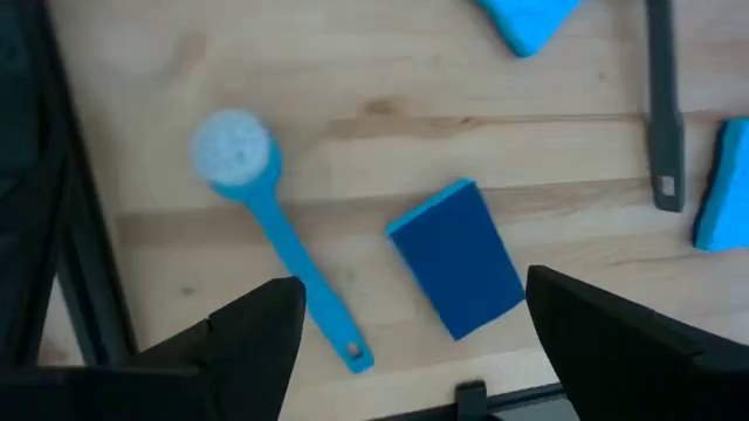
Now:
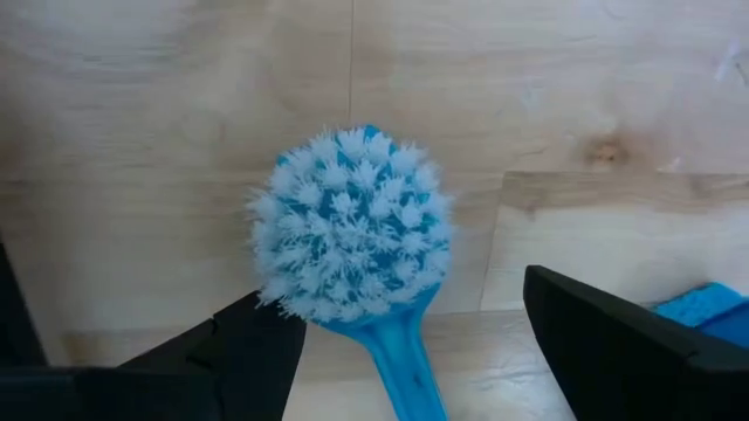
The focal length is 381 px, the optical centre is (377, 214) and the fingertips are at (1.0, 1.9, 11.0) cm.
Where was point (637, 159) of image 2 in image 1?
[397, 111]
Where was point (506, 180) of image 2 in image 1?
[331, 124]
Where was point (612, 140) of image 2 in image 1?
[379, 102]
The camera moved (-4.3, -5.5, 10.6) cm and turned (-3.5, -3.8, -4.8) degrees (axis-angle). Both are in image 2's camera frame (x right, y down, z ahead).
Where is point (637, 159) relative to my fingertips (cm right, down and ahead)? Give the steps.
Match in image 1: (397, 111)
Lens distortion: small
Corrected for the turn = (397, 111) rotated by (3.5, 3.8, 4.8) degrees = (433, 88)
Parallax in x = 433 − 637 = -204 px
Pixels from centre = 433 − 377 = 56 px
Depth = (focal length × move right − pixels from centre × move ahead) / parallax = (381 × (-4.3) − 56 × 10.6) / (-204) = (-1638.3 − 593.6) / (-204) = -2231.9 / (-204) = 10.9 cm
Right of the camera = (x − centre x) × depth / focal length = (637 − 377) × 10.9 / 381 = 7.4 cm
Down from the camera = (y − centre y) × depth / focal length = (159 − 214) × 10.9 / 381 = -1.6 cm
From the fingertips = (right, down, depth) − fingertips = (7.4, -1.6, 10.9) − (1.0, 1.9, 11.0) = (6.4, -3.5, -0.1) cm
Between the fingers? no
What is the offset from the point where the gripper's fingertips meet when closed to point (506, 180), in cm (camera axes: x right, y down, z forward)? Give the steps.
Match in image 1: (331, 124)
Lens distortion: small
Corrected for the turn = (331, 124) rotated by (3.5, 3.8, 4.8) degrees = (365, 97)
Parallax in x = 365 − 506 = -141 px
Pixels from centre = 365 − 377 = -12 px
Depth = (focal length × move right − pixels from centre × move ahead) / parallax = (381 × (-4.3) − (-12) × 10.6) / (-141) = (-1638.3 − (-127.2)) / (-141) = -1511.1 / (-141) = 10.7 cm
Right of the camera = (x − centre x) × depth / focal length = (506 − 377) × 10.7 / 381 = 3.6 cm
Down from the camera = (y − centre y) × depth / focal length = (180 − 214) × 10.7 / 381 = -1.0 cm
From the fingertips = (right, down, depth) − fingertips = (3.6, -1.0, 10.7) − (1.0, 1.9, 11.0) = (2.6, -2.9, -0.3) cm
Between the fingers? no
